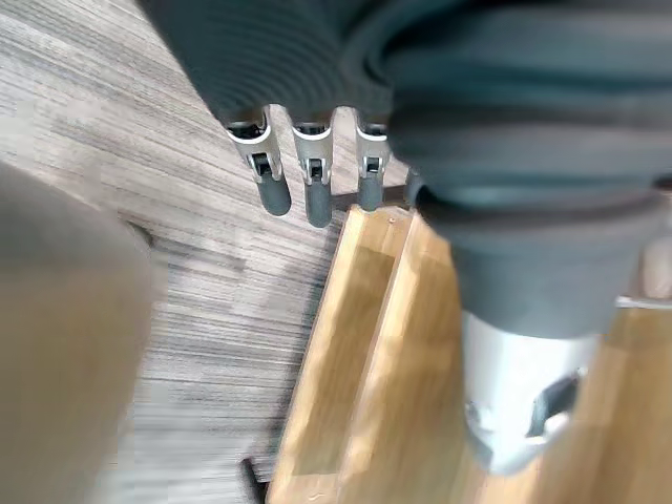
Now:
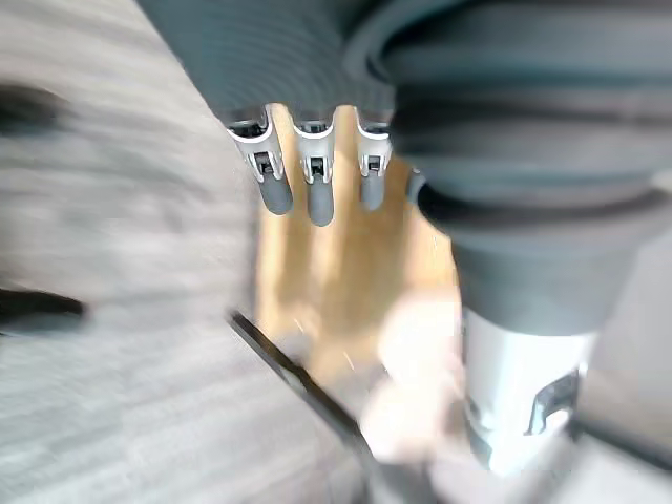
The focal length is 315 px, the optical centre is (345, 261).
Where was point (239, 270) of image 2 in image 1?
[263, 399]
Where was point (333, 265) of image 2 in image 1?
[361, 451]
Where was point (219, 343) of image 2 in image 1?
[221, 480]
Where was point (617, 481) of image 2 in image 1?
out of view
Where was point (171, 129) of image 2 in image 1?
[234, 260]
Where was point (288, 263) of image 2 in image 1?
[314, 410]
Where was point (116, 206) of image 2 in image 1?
[162, 325]
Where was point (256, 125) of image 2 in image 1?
on the gripper
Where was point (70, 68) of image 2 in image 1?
[162, 204]
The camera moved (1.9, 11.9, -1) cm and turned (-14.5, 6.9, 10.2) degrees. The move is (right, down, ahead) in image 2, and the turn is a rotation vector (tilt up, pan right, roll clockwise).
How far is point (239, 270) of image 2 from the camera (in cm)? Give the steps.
Same point in image 1: (263, 399)
Lens distortion: small
With the camera's turn undone = (263, 399) rotated by (14.5, -6.9, -10.2) degrees = (247, 330)
Parallax in y = 330 - 270 = 60 px
Pixels from centre = 330 - 261 = 69 px
Depth = (focal length * move down - pixels from centre * move ahead) / parallax = (315 * 11.9 - 69 * (-1)) / 60 = (3748.5 - (-69)) / 60 = 3817.5 / 60 = 63.6 cm
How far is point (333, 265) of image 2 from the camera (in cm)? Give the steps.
Same point in image 1: (361, 451)
Lens distortion: small
With the camera's turn undone = (361, 451) rotated by (14.5, -6.9, -10.2) degrees = (347, 353)
Parallax in y = 353 - 265 = 88 px
Pixels from centre = 353 - 261 = 92 px
Depth = (focal length * move down - pixels from centre * move ahead) / parallax = (315 * 11.9 - 92 * (-1)) / 88 = (3748.5 - (-92)) / 88 = 3840.5 / 88 = 43.6 cm
